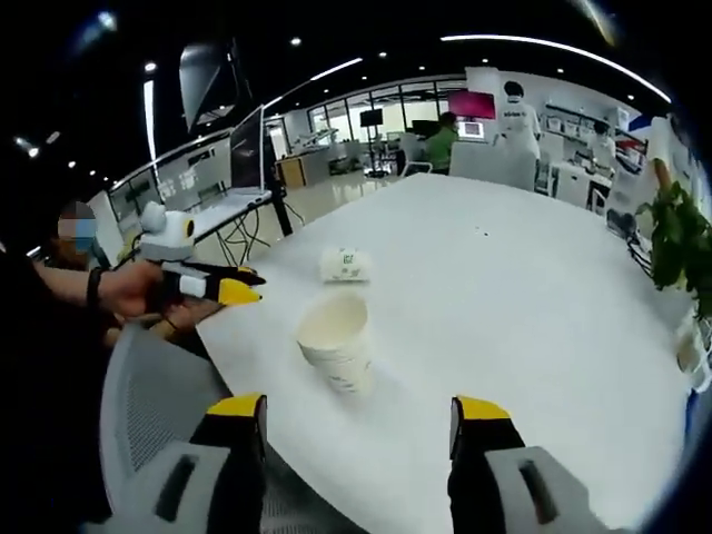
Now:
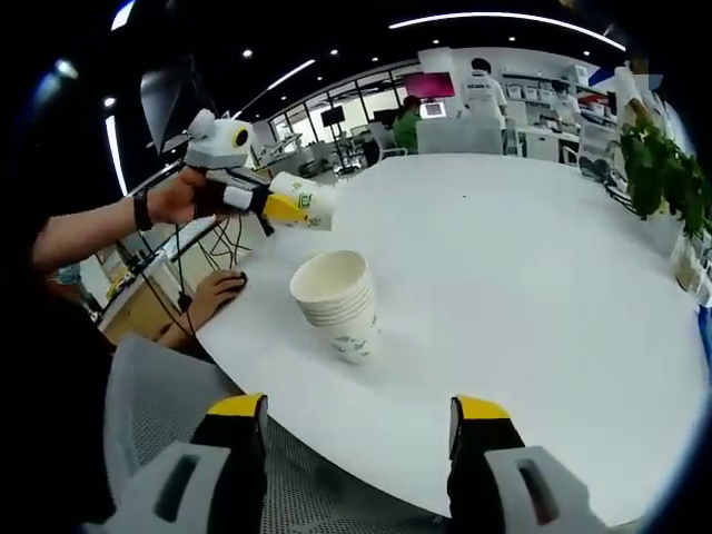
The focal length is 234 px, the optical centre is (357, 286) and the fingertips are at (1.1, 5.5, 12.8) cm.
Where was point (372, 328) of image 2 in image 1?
[364, 371]
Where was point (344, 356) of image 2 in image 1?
[336, 388]
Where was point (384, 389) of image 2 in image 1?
[370, 427]
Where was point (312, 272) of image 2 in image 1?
[315, 317]
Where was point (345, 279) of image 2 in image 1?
[344, 331]
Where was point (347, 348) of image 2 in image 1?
[339, 385]
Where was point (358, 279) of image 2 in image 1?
[357, 333]
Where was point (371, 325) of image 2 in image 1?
[364, 369]
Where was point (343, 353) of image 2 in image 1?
[335, 386]
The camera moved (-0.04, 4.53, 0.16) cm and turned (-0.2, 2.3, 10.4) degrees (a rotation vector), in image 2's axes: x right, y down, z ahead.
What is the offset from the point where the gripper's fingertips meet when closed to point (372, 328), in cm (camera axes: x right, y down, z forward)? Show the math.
Same point in image 1: (364, 371)
Lens distortion: too large to triangulate
Depth ≈ 23.7 cm
Right of the camera = (x - centre x) × depth / focal length = (372 - 357) × 23.7 / 234 = 1.5 cm
Down from the camera = (y - centre y) × depth / focal length = (328 - 286) × 23.7 / 234 = 4.3 cm
Offset = (right, down, depth) - fingertips = (1.5, 4.3, 23.7) - (1.1, 5.5, 12.8) = (0.4, -1.2, 10.9) cm
Between the fingers? no
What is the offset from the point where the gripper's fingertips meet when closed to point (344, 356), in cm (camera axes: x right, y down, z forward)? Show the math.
Same point in image 1: (336, 388)
Lens distortion: too large to triangulate
Depth ≈ 25.8 cm
Right of the camera ≈ -1.5 cm
Down from the camera ≈ 8.0 cm
Offset = (right, down, depth) - fingertips = (-1.5, 8.0, 25.8) - (1.1, 5.5, 12.8) = (-2.6, 2.5, 13.0) cm
Between the fingers? no
